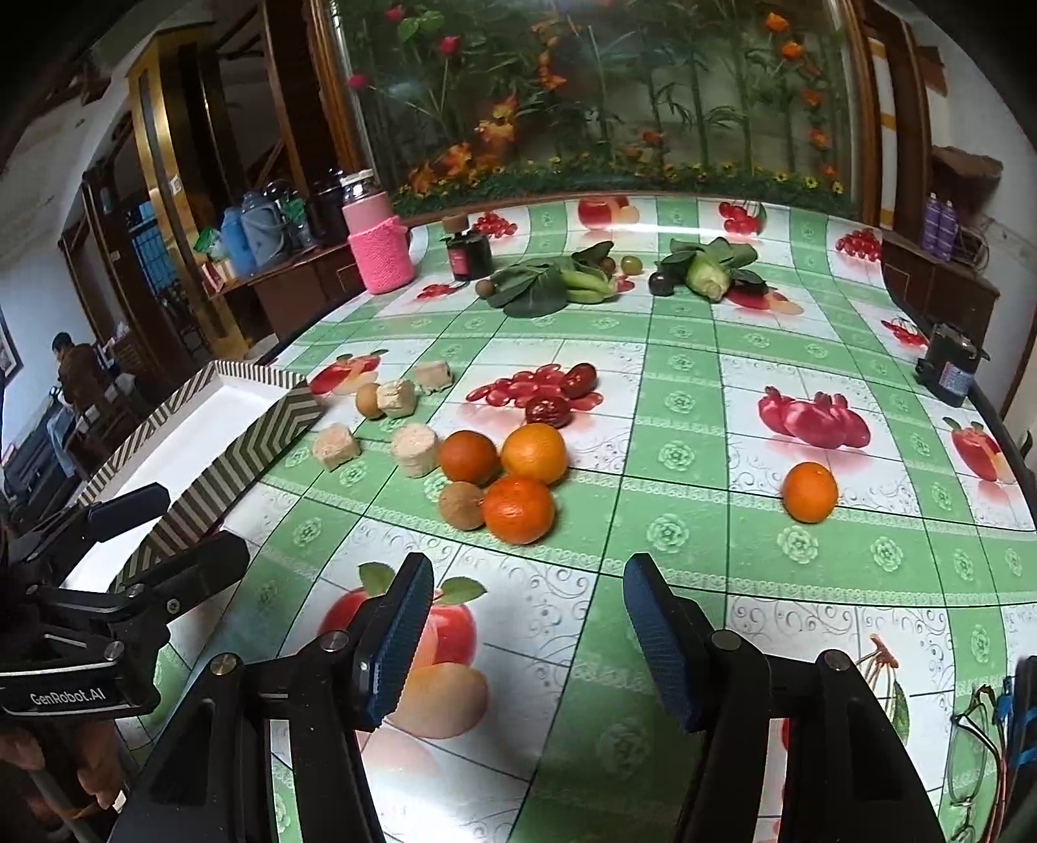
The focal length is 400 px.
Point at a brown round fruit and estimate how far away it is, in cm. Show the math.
Pixel: (459, 498)
Opposite edges: (460, 481), (461, 529)
Span in pixels = sqrt((461 - 460)^2 + (529 - 481)^2) = 48 px
True span: about 2.4 cm
Depth = focal length * true span / span in pixels = 400 * 2.4 / 48 = 20.0 cm
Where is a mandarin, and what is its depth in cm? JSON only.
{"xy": [808, 490], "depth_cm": 15.7}
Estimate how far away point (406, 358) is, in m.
0.35
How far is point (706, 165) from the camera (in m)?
0.90
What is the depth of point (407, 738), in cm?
12.7
